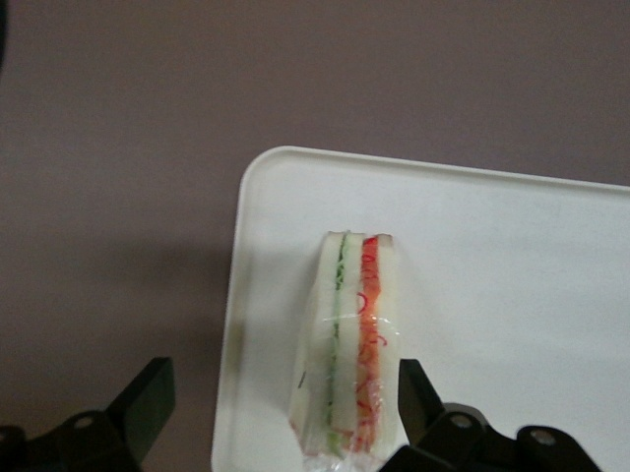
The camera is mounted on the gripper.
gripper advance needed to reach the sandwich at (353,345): 0.042 metres
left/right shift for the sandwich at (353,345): 0.032 metres to the right
